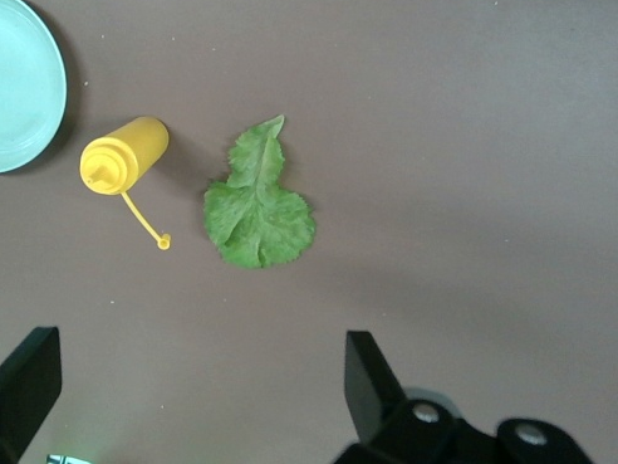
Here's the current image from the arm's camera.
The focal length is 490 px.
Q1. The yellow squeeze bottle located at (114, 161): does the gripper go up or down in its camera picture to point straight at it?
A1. up

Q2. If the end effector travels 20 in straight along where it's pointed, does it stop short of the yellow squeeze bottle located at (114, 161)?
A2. no

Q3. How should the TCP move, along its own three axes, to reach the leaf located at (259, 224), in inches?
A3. 1.4 right / 1.8 down / 14.1 forward

